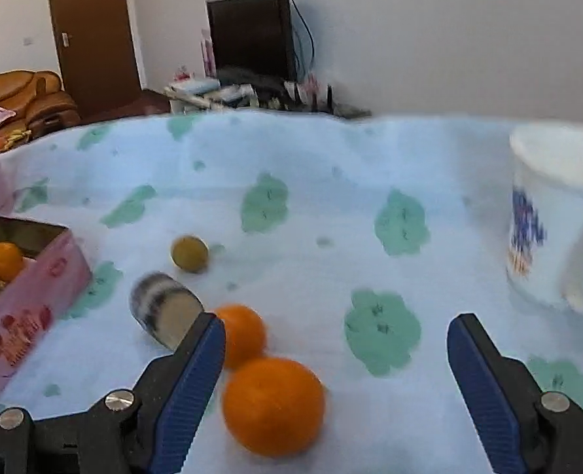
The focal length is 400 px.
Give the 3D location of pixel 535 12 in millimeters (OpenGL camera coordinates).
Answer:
(678, 637, -852)

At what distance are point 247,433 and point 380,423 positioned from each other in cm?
6.5

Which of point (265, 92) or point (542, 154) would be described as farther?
point (265, 92)

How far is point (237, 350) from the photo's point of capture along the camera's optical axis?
0.670ft

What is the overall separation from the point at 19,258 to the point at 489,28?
1272 mm

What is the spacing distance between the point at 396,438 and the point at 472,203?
206 millimetres

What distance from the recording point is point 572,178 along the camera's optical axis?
0.17m

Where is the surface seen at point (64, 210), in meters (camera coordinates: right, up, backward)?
(-0.265, 0.027, -0.413)

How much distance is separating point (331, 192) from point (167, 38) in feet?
10.91

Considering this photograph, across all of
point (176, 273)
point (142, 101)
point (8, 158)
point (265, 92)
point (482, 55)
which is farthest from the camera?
point (142, 101)

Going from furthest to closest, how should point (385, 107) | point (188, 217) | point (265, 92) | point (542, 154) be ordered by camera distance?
1. point (265, 92)
2. point (385, 107)
3. point (188, 217)
4. point (542, 154)

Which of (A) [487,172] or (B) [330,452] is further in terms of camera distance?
(A) [487,172]

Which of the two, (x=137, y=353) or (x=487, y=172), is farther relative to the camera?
(x=487, y=172)

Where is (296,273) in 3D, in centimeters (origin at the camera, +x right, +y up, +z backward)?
(0.4, -2.6, -28.3)

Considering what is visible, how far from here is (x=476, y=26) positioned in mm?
1030

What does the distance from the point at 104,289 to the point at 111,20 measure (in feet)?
14.32

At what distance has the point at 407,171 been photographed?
326mm

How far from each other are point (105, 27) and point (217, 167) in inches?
167.12

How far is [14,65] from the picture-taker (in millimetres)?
3109

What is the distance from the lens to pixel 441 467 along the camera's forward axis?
0.500 ft

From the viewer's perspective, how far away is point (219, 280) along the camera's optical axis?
287 millimetres

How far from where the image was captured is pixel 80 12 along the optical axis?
10.784ft

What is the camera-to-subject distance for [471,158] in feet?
1.02
